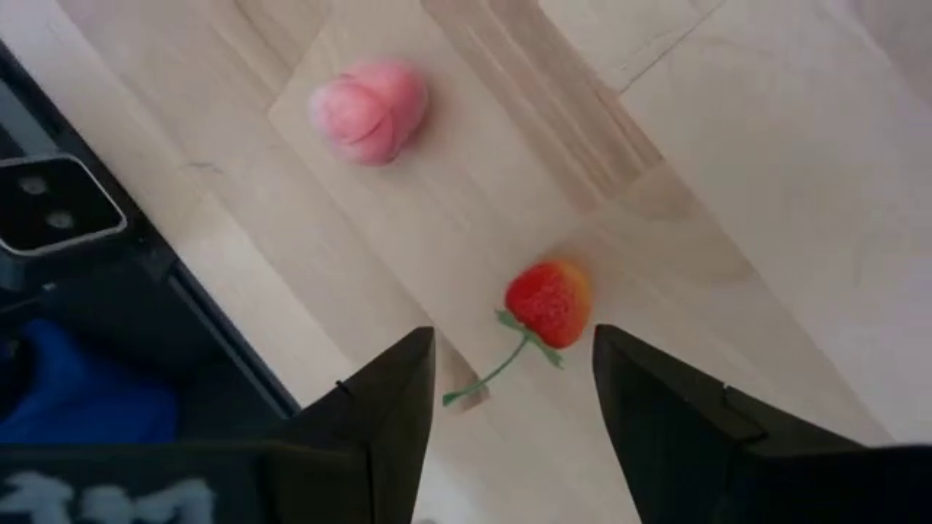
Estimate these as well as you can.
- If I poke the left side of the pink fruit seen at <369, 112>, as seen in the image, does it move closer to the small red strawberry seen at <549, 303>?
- yes
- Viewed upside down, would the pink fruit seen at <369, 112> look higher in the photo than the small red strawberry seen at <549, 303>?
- no
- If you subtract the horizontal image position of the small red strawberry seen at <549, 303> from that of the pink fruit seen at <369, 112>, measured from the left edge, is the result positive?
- no
